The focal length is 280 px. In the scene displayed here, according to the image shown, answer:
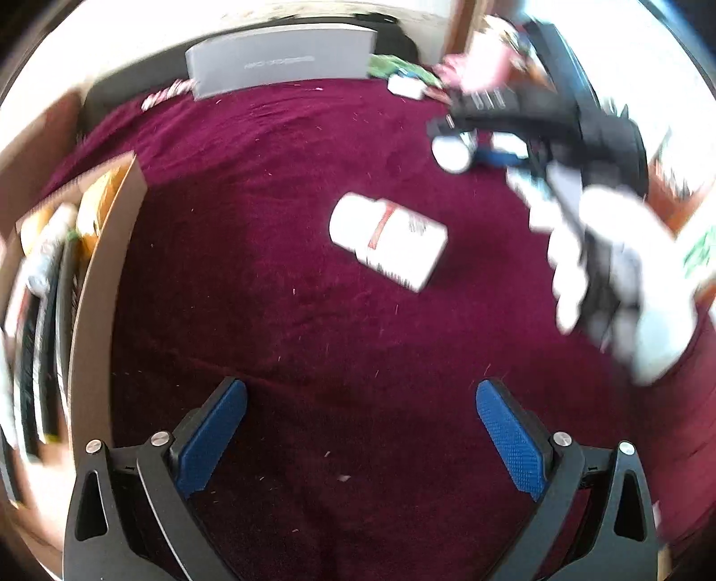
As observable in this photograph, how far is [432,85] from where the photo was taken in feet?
1.196

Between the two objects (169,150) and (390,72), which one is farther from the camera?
(390,72)

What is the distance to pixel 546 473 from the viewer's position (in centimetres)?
5.2

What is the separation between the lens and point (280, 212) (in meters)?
0.168

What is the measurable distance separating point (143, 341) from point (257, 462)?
89mm

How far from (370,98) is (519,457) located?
0.403 m

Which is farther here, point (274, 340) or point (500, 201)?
point (500, 201)

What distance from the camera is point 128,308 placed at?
121mm

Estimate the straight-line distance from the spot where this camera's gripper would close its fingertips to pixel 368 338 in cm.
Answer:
1.8

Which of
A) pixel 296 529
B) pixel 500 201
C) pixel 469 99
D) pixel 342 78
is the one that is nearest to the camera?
pixel 296 529

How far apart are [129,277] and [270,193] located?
115 mm

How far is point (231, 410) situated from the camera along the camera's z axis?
95mm

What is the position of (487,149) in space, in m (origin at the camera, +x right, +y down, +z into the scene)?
(0.124, -0.148, 0.214)

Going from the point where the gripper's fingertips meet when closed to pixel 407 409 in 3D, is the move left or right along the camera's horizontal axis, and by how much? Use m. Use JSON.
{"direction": "right", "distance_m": 0.022}

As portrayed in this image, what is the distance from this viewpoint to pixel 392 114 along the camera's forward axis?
27.1cm

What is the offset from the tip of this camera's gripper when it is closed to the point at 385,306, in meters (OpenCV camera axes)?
(0.014, -0.033, 0.010)

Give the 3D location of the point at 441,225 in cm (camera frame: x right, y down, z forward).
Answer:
(5.6, -5.3, 17.7)

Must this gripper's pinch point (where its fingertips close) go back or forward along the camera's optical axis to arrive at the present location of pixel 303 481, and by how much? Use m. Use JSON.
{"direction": "back", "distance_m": 0.036}

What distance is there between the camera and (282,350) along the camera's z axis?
123mm

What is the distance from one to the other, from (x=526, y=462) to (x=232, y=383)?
11.3 centimetres

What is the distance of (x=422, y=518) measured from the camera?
8.9 cm

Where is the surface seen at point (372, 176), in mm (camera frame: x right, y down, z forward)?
(10, -99, 197)

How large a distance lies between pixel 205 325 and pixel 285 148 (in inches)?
6.79

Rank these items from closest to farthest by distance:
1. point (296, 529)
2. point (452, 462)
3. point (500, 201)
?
point (296, 529) → point (452, 462) → point (500, 201)

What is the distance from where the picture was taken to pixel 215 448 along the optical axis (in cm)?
7.8

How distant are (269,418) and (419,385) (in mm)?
70

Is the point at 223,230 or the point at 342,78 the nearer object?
the point at 223,230
